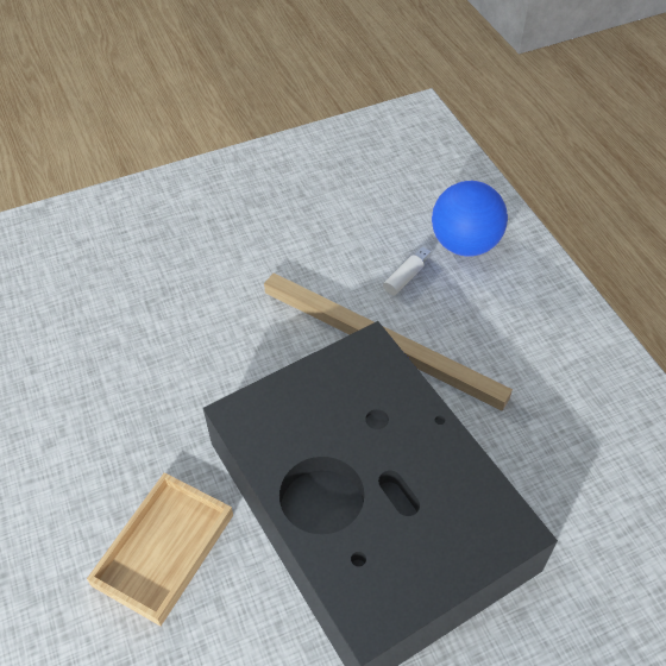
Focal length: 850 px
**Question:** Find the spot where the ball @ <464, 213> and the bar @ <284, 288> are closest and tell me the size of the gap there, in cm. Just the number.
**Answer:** 8

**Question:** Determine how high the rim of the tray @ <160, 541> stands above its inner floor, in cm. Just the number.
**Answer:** 1

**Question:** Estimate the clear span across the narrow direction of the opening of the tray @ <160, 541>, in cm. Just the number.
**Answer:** 4

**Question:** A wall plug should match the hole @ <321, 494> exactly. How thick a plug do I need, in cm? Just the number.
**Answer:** 5

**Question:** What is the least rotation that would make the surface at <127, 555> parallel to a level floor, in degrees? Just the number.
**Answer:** 0

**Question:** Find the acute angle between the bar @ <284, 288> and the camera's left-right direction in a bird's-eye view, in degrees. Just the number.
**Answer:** 32

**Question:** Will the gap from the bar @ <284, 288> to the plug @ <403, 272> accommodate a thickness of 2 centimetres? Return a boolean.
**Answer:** true

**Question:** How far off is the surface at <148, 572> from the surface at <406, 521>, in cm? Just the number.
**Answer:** 16

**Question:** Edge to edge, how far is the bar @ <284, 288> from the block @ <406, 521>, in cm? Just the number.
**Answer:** 1

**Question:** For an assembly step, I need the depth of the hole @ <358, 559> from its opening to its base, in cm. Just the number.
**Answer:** 1

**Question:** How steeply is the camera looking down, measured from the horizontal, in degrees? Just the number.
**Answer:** 53

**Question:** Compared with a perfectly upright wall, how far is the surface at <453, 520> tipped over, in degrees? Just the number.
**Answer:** 90

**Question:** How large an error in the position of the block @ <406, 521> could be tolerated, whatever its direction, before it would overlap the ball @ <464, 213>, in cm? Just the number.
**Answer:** 10

